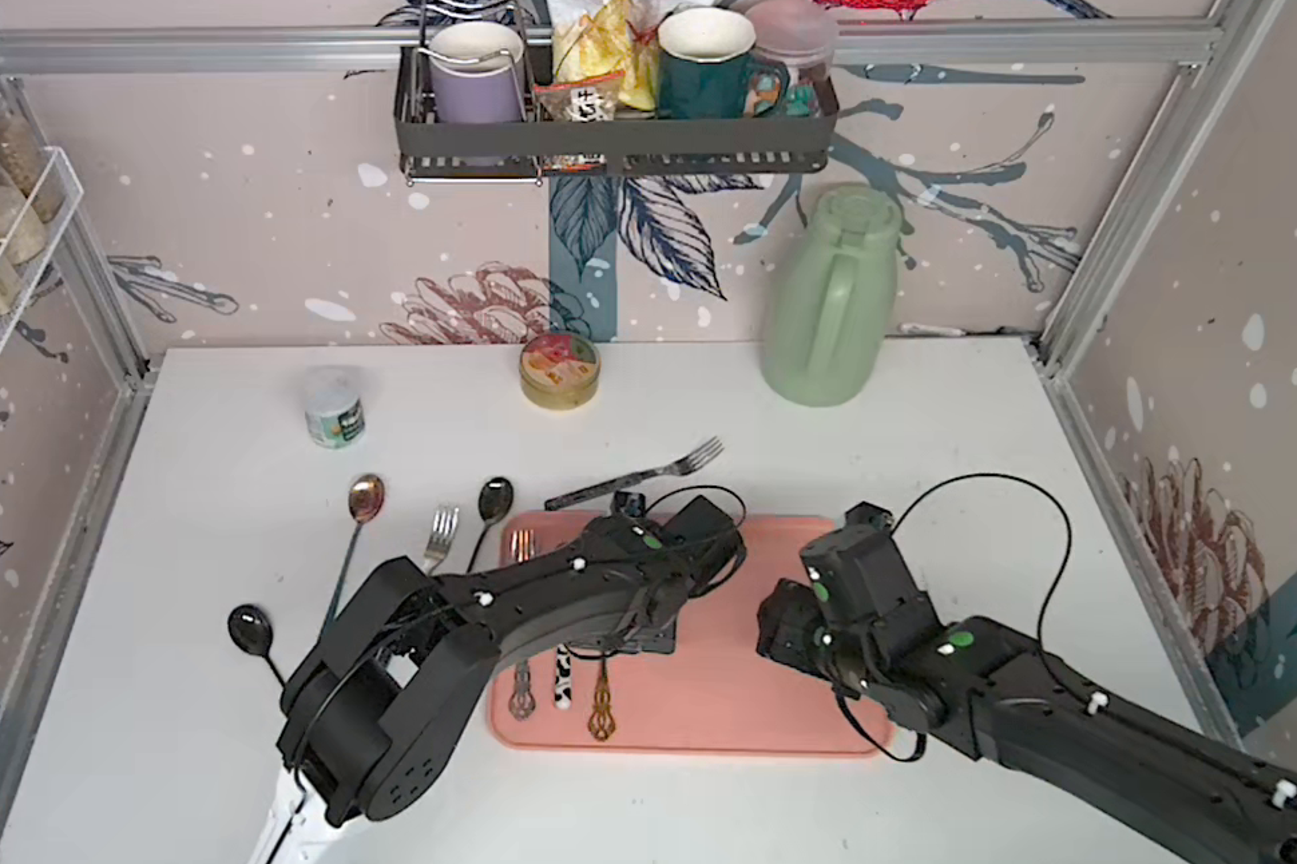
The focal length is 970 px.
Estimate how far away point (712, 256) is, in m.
1.211
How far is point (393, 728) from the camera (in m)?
0.544
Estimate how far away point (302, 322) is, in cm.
124.0
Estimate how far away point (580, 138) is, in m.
0.867
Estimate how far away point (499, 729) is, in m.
0.913
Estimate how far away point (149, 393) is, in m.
1.219
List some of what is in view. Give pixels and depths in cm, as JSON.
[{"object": "small white jar", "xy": [332, 397], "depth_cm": 111.1}, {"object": "green plastic jug", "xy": [824, 327], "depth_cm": 103.1}]
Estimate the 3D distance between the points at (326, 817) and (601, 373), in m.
0.728
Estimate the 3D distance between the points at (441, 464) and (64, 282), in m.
0.491
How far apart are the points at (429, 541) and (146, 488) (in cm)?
34.6
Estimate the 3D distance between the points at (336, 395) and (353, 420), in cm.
3.5
